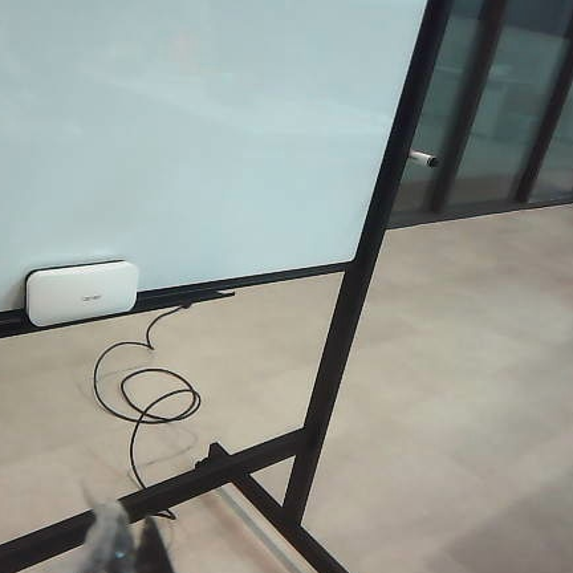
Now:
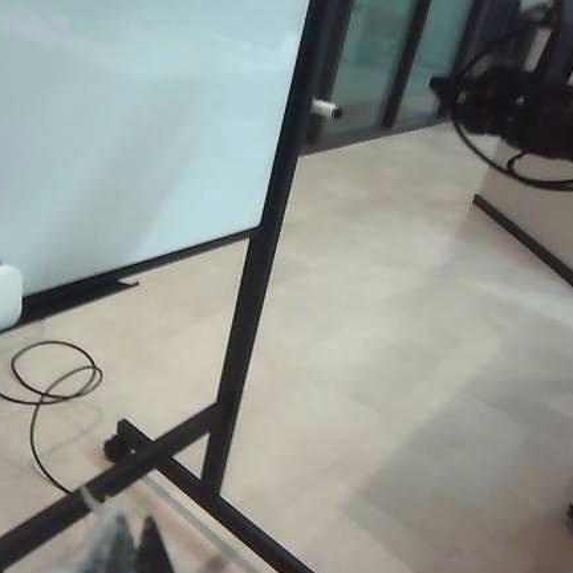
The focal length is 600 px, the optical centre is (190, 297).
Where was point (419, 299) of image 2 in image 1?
[538, 372]
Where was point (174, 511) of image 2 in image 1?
[254, 535]
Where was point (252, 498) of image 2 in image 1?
[334, 538]
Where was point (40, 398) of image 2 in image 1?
[142, 417]
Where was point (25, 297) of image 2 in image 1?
[139, 292]
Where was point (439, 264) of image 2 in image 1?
[565, 340]
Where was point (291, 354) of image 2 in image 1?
[390, 409]
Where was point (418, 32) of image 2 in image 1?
[557, 106]
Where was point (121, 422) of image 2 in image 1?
[212, 445]
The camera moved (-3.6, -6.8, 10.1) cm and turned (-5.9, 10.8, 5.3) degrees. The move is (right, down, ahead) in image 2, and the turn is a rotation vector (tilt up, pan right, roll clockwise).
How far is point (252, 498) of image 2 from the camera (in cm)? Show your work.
In image 1: (334, 538)
Lens distortion: small
With the camera's turn undone = (334, 538) rotated by (5.9, -10.8, -5.3) degrees = (233, 455)
Parallax in y = 455 - 498 = -43 px
Pixels from centre = 455 - 297 = 158 px
Depth = (focal length · move down - pixels from centre · move ahead) / parallax = (600 · (-6.8) - 158 · 10.1) / (-43) = (-4080 - 1595.8) / (-43) = -5675.8 / (-43) = 132.0 cm
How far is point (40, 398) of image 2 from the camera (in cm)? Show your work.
In image 1: (142, 417)
Lens distortion: small
With the camera's turn undone = (142, 417) rotated by (5.9, -10.8, -5.3) degrees = (36, 366)
Parallax in y = 366 - 398 = -32 px
Pixels from centre = 366 - 297 = 69 px
Depth = (focal length · move down - pixels from centre · move ahead) / parallax = (600 · (-6.8) - 69 · 10.1) / (-32) = (-4080 - 696.9) / (-32) = -4776.9 / (-32) = 149.3 cm
